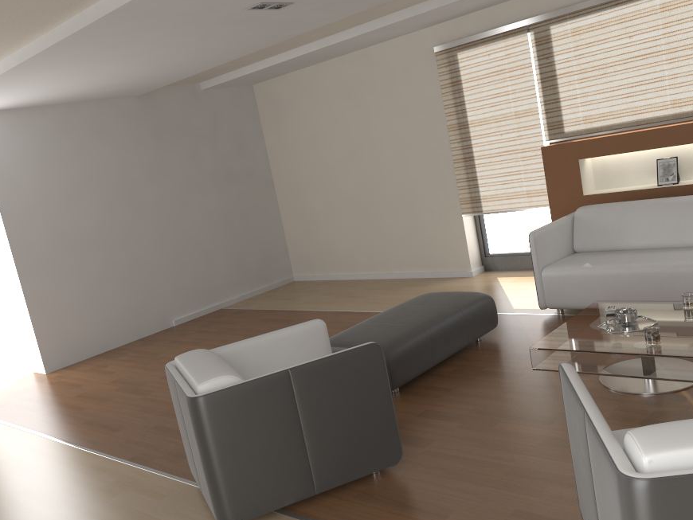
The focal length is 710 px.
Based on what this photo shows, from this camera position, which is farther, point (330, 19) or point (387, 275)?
point (387, 275)

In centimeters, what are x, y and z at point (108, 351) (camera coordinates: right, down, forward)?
(-244, 94, 717)

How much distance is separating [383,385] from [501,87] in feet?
13.6

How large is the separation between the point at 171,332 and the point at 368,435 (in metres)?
4.67

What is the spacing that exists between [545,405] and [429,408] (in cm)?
65

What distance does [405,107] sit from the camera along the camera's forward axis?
7.35 metres

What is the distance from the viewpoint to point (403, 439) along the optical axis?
3721mm

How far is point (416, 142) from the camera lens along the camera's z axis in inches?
290

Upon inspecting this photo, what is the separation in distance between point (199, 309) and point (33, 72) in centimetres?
359

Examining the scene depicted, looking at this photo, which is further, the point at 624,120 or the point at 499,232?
the point at 499,232

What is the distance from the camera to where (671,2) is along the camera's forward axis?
18.0ft

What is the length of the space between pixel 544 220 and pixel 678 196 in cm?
140

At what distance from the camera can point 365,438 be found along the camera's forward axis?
10.7ft

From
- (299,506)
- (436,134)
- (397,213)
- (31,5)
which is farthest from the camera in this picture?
(397,213)

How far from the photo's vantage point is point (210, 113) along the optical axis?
828cm

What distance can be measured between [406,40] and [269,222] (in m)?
2.91

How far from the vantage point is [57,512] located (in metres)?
3.64

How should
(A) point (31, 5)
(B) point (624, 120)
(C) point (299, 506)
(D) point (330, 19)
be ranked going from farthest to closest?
(B) point (624, 120), (D) point (330, 19), (A) point (31, 5), (C) point (299, 506)

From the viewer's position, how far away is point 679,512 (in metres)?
1.67

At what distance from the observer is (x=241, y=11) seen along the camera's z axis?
14.8ft

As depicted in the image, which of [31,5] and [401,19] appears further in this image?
[401,19]

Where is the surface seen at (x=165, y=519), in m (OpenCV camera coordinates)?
(-0.87, 1.24, 3.33)

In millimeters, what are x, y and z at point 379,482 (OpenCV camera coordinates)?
(155, 1046, 3293)
